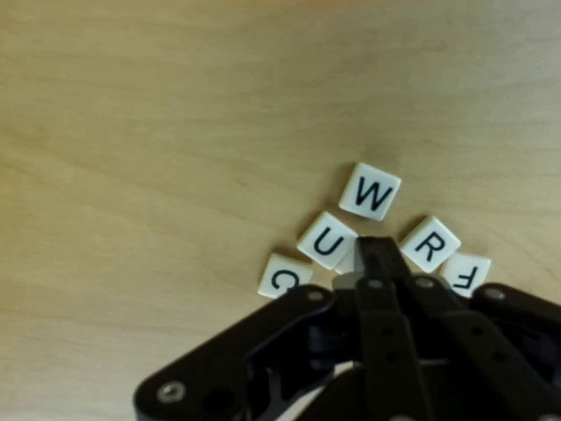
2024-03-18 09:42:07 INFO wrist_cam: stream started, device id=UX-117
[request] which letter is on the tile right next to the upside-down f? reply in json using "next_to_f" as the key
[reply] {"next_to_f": "r"}
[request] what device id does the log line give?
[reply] the device id in the log is UX-117.
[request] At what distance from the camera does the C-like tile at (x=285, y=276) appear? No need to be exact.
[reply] 173 mm
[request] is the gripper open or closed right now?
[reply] it looks closed
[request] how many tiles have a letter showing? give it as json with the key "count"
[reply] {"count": 5}
